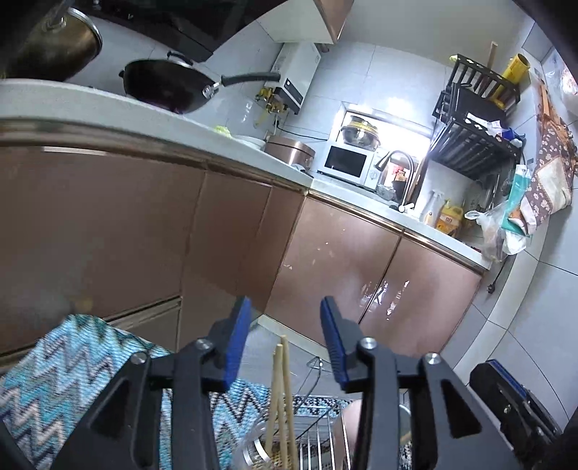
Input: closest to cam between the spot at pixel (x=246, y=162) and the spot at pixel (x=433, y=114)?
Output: spot at pixel (x=246, y=162)
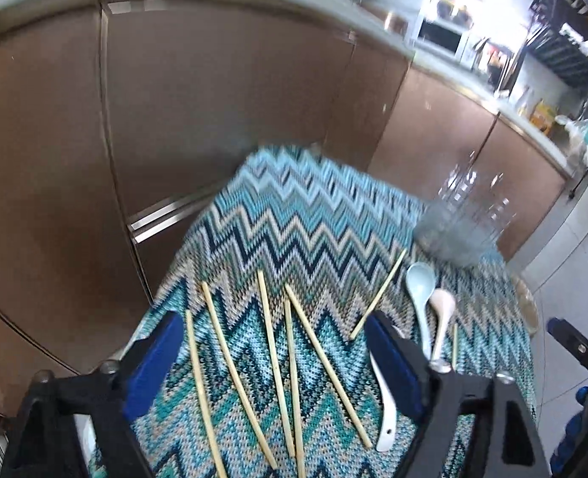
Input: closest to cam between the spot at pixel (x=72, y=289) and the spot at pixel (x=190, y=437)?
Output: spot at pixel (x=190, y=437)
